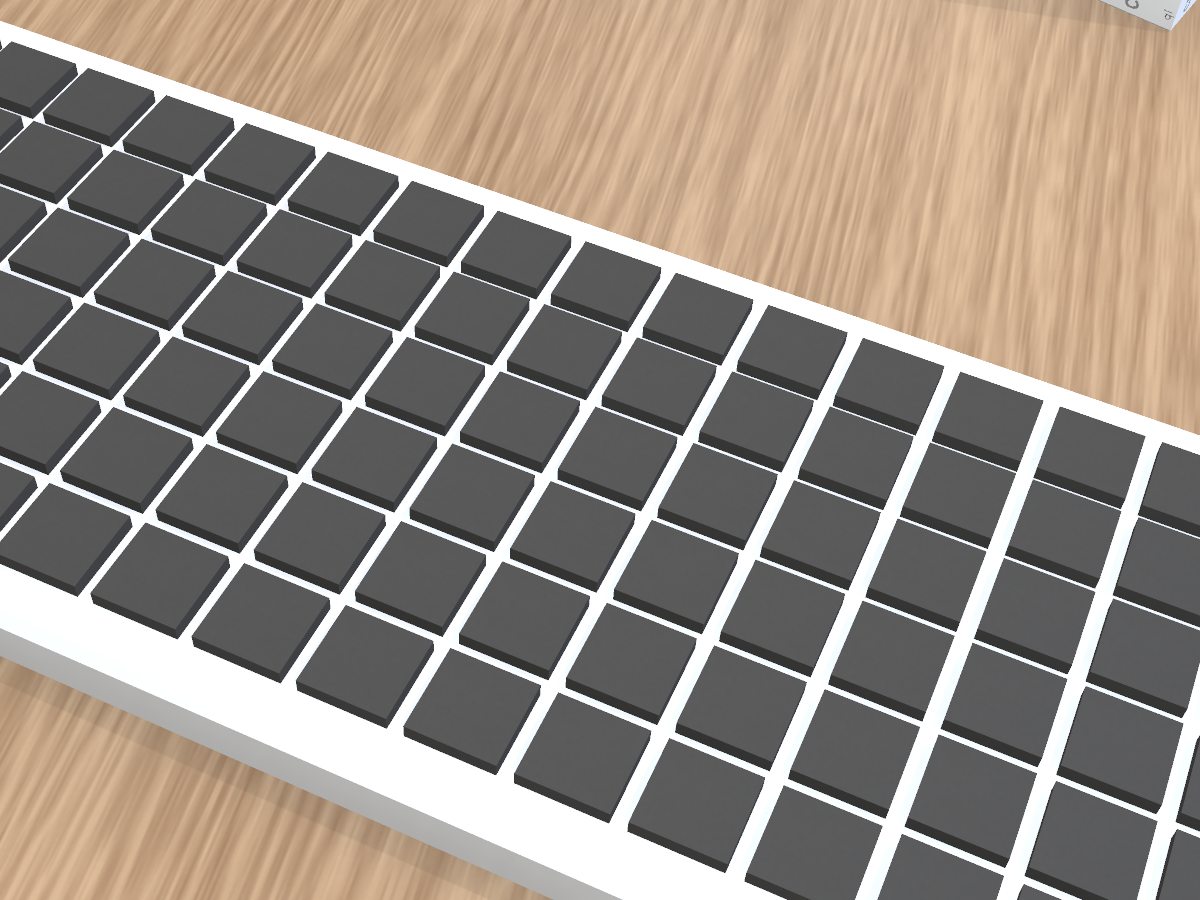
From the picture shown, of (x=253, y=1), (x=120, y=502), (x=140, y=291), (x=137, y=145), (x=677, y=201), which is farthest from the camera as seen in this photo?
(x=253, y=1)

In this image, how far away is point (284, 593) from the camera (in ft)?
0.95

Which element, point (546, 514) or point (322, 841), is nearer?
point (322, 841)

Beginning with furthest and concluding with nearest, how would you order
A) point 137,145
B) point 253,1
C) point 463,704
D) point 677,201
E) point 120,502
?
point 253,1, point 677,201, point 137,145, point 120,502, point 463,704

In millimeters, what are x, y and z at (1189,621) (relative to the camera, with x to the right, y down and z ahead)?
(99, 29, 297)

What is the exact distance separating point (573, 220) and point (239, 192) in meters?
0.07

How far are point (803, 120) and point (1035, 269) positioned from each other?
0.06 metres

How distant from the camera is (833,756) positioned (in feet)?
0.90

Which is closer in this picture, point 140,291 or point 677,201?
point 140,291

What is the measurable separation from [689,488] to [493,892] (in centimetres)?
7.7

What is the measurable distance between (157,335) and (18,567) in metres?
0.05

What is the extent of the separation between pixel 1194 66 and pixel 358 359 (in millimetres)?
220

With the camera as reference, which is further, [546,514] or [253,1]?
[253,1]

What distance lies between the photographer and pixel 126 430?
0.31m

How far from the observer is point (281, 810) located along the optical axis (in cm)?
28.3

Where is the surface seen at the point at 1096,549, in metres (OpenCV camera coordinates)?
(0.085, 0.017, 0.303)

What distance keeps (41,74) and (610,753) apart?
0.20 meters

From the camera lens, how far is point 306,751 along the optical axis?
275 mm

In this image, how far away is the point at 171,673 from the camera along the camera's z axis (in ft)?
0.92

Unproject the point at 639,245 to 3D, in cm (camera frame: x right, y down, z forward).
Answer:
(0.8, -4.0, 34.9)

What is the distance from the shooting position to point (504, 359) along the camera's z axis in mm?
328

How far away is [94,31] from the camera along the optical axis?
1.326 ft

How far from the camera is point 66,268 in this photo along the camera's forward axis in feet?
1.09
